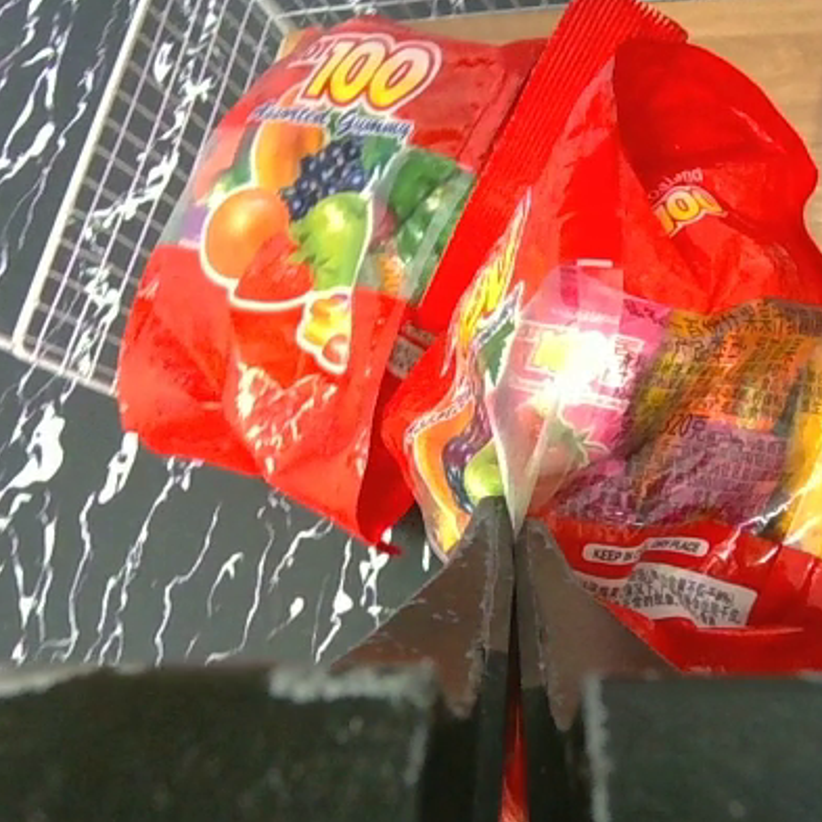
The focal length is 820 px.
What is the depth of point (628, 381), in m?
0.139
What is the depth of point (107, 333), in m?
0.402
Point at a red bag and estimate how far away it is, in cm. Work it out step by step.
Location: (270, 337)
Edges: (252, 471), (379, 22)
Apparent size = √((379 - 252)² + (471 - 22)²) = 467 px
Actual size ≈ 16.3 cm
Distance = focal length × actual size / apparent size = 820 × 16.3 / 467 = 28.6 cm
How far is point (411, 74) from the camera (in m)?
0.273
